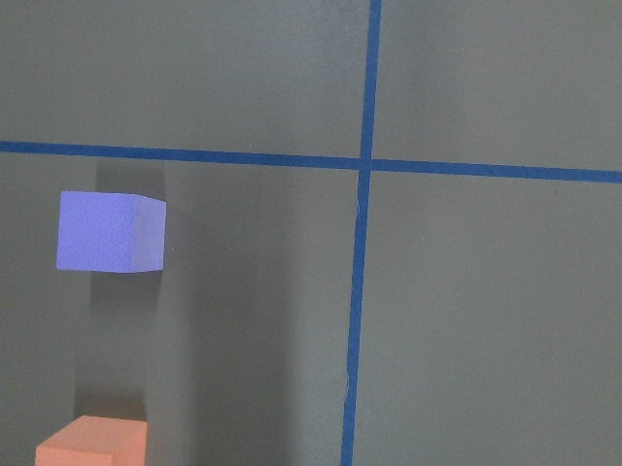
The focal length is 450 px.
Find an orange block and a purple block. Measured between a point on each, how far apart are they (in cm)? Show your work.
Orange block: pixel (91, 441), depth: about 35.7 cm
Purple block: pixel (111, 232), depth: about 34.3 cm
Offset in the image plane: about 16.8 cm
Depth offset = 35.7 - 34.3 = 1.4 cm
Straight-line distance = sqrt(offset in the image plane^2 + depth offset^2) = sqrt(16.8^2 + 1.4^2) = 16.9 cm
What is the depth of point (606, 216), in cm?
38.3
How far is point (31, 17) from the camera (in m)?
0.414
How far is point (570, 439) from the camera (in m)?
0.381
